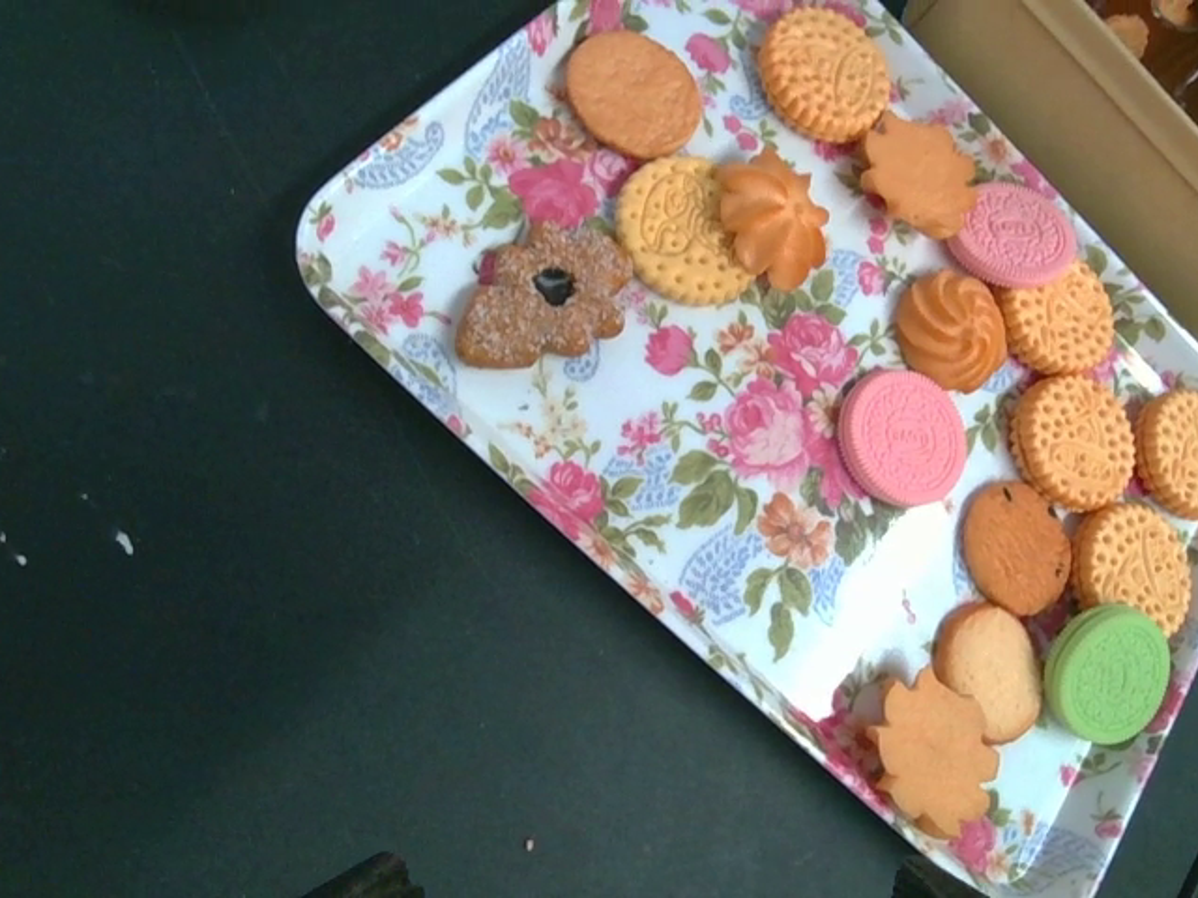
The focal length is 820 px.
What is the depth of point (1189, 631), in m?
0.277
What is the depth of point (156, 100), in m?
0.212
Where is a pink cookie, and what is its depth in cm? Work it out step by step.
Location: (901, 429)
Endpoints: (901, 371), (901, 506)
Span in the image = 506 - 371 = 135 px
Real span ≈ 4.4 cm
Depth = focal length × real span / span in the image = 820 × 4.4 / 135 = 26.7 cm
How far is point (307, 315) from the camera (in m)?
0.215
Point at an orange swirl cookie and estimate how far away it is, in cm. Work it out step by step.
Location: (946, 317)
Endpoints: (923, 277), (978, 387)
Span in the image = √((978 - 923)² + (387 - 277)²) = 123 px
Real span ≈ 4.1 cm
Depth = focal length × real span / span in the image = 820 × 4.1 / 123 = 27.3 cm
